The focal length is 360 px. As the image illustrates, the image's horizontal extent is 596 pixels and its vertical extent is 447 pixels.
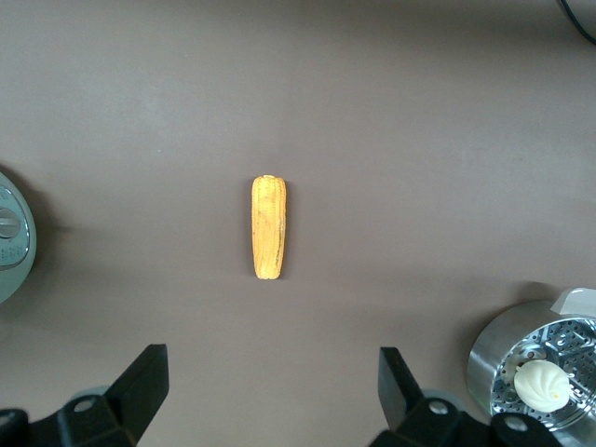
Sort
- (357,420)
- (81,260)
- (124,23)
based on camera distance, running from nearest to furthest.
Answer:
(124,23)
(81,260)
(357,420)

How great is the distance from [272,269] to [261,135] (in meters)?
0.20

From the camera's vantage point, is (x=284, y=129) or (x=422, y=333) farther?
(x=422, y=333)

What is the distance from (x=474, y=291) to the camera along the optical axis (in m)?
0.58

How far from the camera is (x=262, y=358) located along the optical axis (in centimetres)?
59.6

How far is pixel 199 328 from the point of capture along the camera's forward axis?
589 mm

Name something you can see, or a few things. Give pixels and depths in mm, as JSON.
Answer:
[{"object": "white bun", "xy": [540, 383], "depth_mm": 553}]

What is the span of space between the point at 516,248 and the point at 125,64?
67.0 cm

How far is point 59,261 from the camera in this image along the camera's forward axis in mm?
574

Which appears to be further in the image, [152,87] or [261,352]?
[261,352]

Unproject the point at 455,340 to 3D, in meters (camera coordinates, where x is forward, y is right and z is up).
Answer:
(0.593, 0.257, -0.191)

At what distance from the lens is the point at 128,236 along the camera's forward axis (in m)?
0.57

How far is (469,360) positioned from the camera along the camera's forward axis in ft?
1.93

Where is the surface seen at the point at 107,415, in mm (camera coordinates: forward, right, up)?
(106, -57, -57)

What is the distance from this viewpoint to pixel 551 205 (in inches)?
22.20

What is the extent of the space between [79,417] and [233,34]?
54.7 centimetres

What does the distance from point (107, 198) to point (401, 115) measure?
1.552ft

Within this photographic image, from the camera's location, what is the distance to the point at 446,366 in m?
0.60
